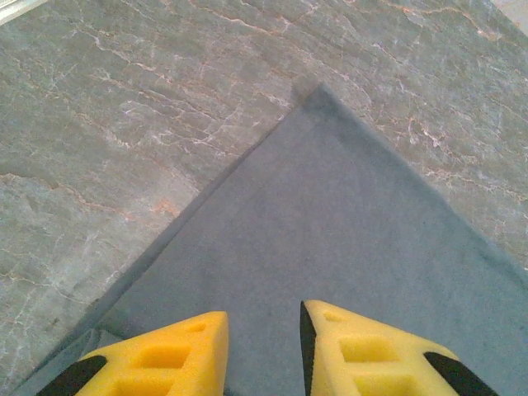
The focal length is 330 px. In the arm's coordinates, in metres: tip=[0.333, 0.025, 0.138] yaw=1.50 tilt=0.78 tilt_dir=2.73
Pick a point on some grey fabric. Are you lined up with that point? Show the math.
Grey fabric: at (323, 216)
Spot straight below the gripper: (206, 303)
Offset right in the image ≈ 0.087 m
Offset up in the image ≈ 0.062 m
Image right, in the arm's axes = (cos(yaw), sin(yaw)) = (cos(1.50), sin(1.50)) = (0.071, 0.997)
Image up, in the arm's axes = (-sin(yaw), cos(yaw)) = (-0.997, 0.071)
Move = offset right * image right + offset up * image up = 0.087 * (0.071, 0.997) + 0.062 * (-0.997, 0.071) = (-0.056, 0.091) m
Goal = tip + move = (0.333, 0.025) + (-0.056, 0.091) = (0.277, 0.116) m
Distance to move = sqrt((-0.056)^2 + 0.091^2) = 0.107 m
Lined up (within 0.02 m)? 0.107 >= 0.02, so no
